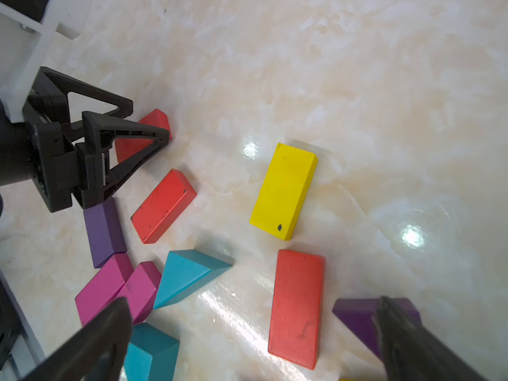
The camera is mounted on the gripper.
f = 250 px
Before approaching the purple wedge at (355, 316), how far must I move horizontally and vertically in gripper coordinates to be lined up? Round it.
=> The gripper should go 5 centimetres to the right and 3 centimetres down.
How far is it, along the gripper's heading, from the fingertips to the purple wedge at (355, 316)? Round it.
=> About 2 centimetres.
